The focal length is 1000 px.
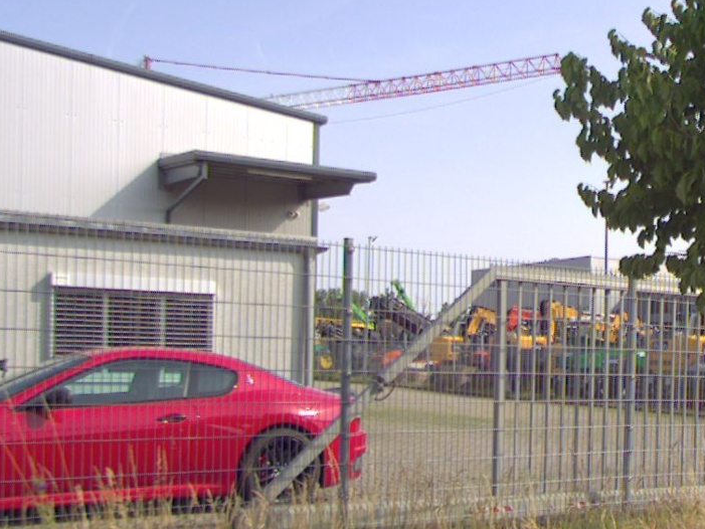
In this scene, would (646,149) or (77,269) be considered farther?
(77,269)

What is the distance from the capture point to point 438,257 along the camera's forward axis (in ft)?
23.4

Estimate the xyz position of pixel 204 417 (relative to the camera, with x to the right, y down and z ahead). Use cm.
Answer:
(-120, 123, 859)

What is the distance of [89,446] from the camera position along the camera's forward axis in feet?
26.9

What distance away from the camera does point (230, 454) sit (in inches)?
340

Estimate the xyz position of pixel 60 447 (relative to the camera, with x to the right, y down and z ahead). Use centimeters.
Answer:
(-219, 137, 811)

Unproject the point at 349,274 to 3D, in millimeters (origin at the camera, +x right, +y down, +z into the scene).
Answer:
(0, 62, 6800)

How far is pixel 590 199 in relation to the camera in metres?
5.88

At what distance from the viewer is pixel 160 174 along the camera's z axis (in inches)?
1101

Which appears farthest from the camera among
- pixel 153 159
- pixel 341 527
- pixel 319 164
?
pixel 153 159

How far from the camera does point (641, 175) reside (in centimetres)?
541

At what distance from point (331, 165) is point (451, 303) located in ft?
59.9

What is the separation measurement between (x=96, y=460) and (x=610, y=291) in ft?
14.1

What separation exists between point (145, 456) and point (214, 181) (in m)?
20.5

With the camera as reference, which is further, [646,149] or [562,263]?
[562,263]

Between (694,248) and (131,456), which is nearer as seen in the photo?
(694,248)

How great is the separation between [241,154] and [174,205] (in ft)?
7.59

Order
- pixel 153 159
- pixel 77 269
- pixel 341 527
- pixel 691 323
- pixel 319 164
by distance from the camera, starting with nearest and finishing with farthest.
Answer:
pixel 341 527
pixel 691 323
pixel 77 269
pixel 319 164
pixel 153 159

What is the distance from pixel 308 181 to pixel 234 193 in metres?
2.12

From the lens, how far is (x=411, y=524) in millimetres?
6960

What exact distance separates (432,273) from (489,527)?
1.85m

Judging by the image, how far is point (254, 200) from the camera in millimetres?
28848

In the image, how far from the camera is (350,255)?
22.3ft
